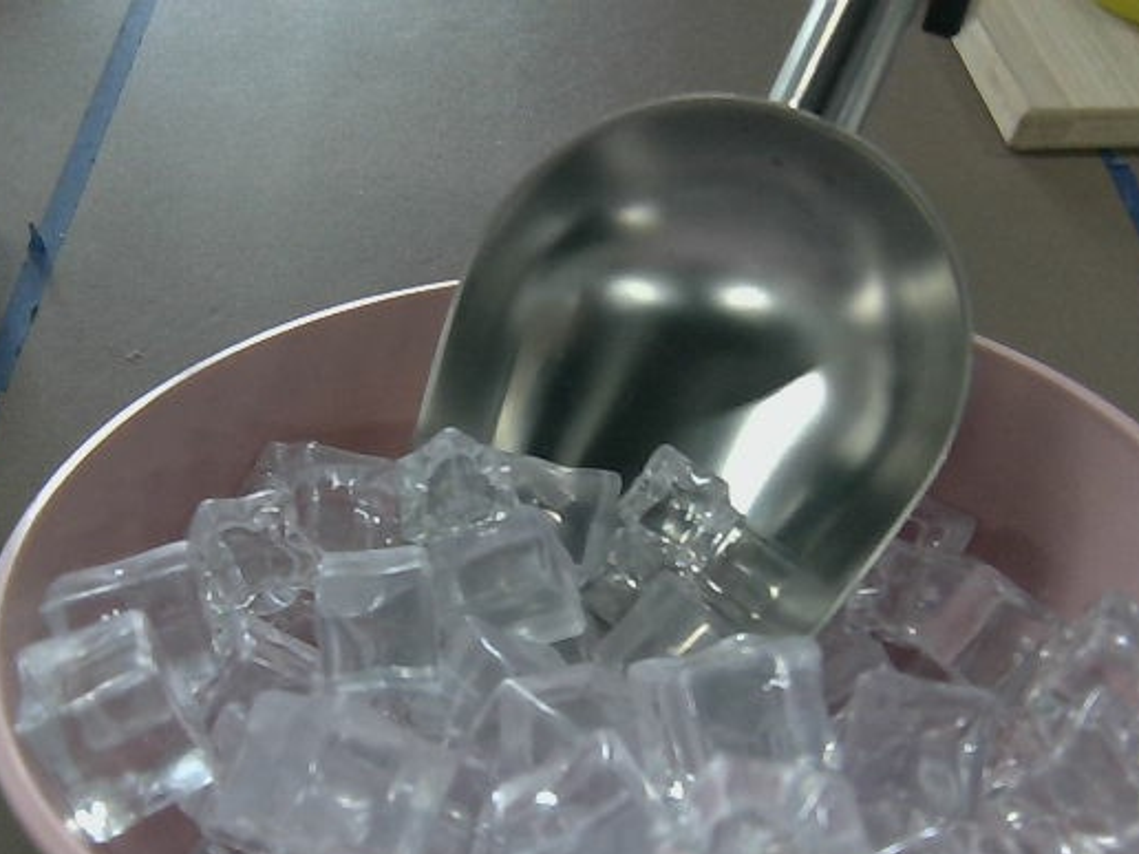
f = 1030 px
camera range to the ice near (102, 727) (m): 0.169
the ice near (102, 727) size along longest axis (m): 0.034
